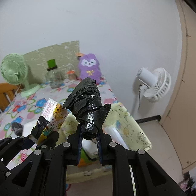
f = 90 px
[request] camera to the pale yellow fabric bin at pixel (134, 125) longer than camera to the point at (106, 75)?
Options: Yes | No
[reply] No
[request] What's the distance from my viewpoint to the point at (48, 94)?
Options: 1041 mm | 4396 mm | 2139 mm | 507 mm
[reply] 507 mm
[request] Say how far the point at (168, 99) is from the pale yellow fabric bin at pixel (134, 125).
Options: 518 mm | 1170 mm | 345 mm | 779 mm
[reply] 1170 mm
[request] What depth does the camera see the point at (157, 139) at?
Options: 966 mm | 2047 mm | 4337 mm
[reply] 966 mm
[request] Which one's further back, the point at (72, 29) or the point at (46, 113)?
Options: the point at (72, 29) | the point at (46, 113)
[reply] the point at (72, 29)
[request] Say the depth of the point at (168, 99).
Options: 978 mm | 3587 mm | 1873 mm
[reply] 978 mm
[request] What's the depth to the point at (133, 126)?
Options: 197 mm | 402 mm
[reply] 197 mm
